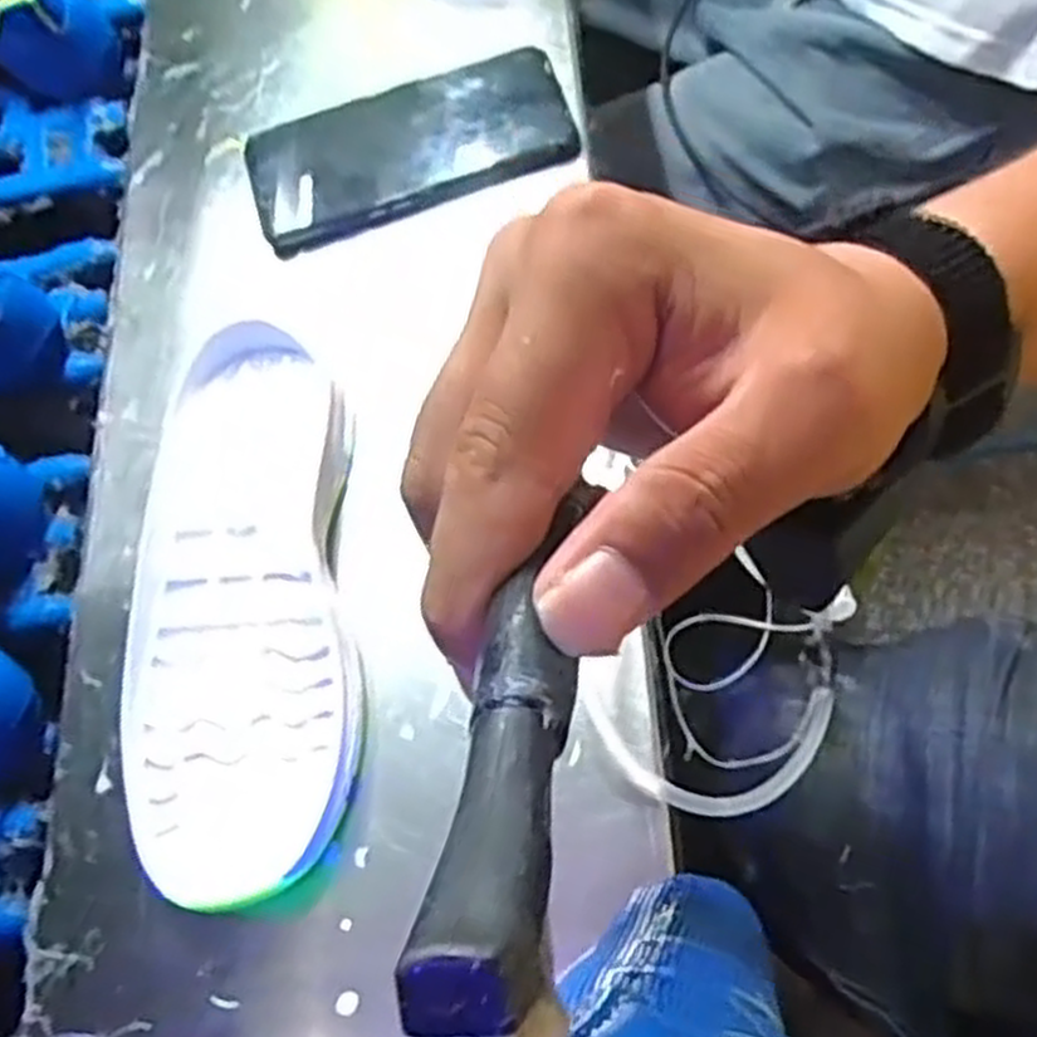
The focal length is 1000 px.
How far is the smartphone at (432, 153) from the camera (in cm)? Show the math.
Edges: (255, 204), (566, 100)
True span across the line of sight ≈ 16.2 cm
Span in pixels = √((566 - 255)² + (204 - 100)²) = 328 px
Depth = focal length · true span / span in pixels = 1000 · 16.2 / 328 = 49.4 cm
